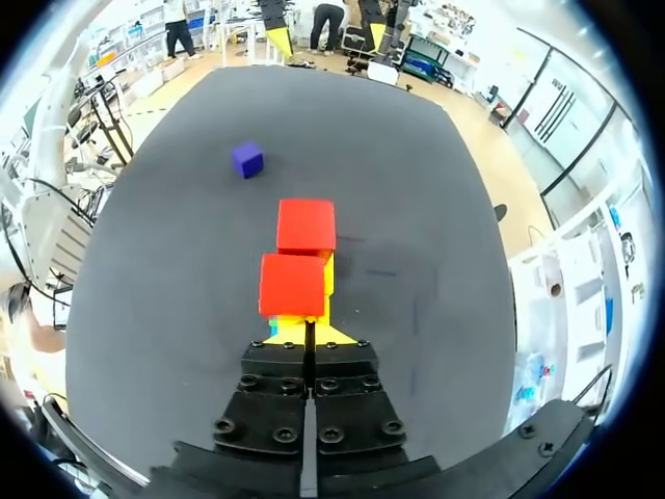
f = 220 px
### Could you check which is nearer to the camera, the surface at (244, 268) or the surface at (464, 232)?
The surface at (244, 268)

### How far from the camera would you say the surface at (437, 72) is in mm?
2638 mm

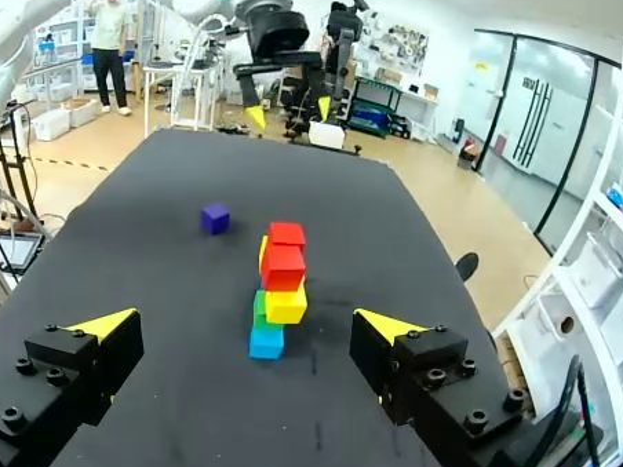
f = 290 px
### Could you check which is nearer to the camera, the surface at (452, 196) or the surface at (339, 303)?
The surface at (339, 303)

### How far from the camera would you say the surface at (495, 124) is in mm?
3639 mm

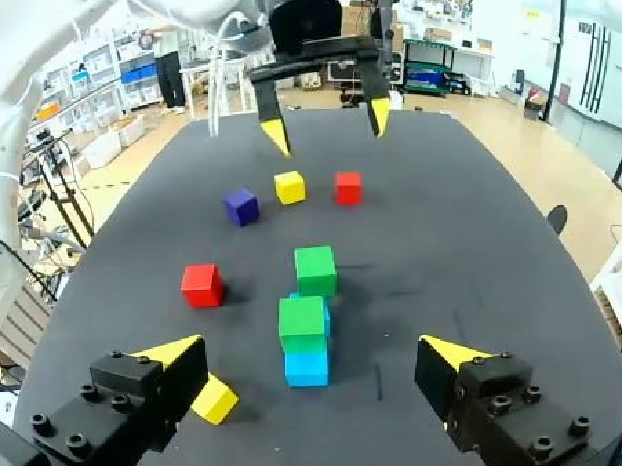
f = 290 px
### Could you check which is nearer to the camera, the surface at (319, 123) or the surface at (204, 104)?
The surface at (319, 123)

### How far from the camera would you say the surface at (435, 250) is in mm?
306 mm

